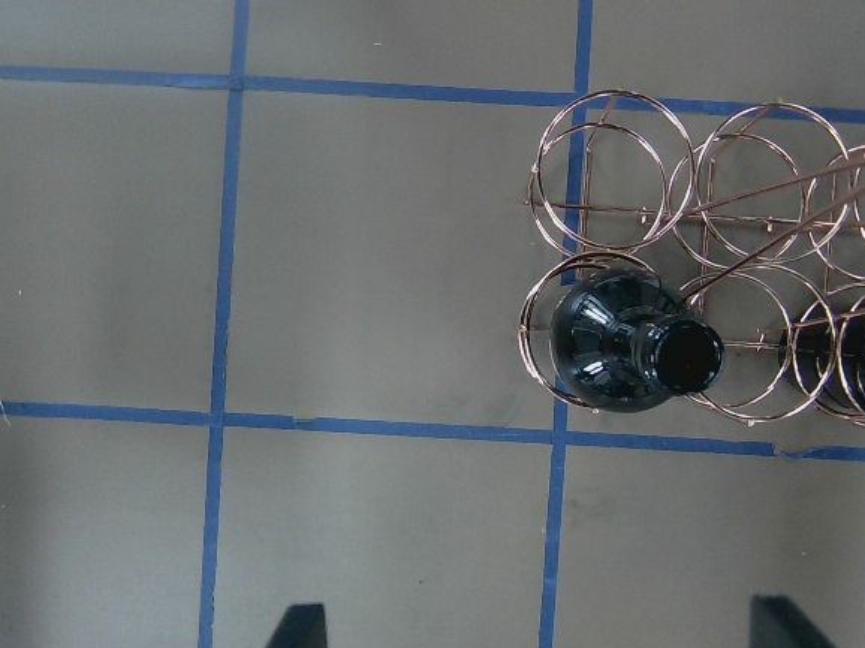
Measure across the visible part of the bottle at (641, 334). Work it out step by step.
True size: about 6.6 cm
Opposite edges: (581, 398), (677, 298)
Size in the image = sqrt((677 - 581)^2 + (398 - 298)^2) = 139 px
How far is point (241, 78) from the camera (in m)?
0.485
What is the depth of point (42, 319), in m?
0.490
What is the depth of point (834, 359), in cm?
38.4
